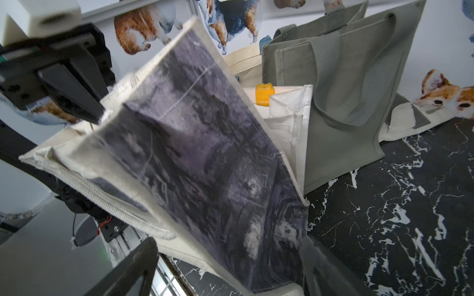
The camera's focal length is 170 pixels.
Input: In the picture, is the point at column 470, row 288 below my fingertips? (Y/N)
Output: Y.
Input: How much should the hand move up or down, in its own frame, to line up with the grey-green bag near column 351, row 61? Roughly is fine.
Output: 89 mm up.
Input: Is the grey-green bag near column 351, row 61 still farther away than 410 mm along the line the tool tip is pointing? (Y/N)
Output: N.
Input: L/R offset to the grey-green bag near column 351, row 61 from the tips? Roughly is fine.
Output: 197 mm right.
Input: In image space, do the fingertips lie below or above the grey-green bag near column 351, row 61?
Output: Below.
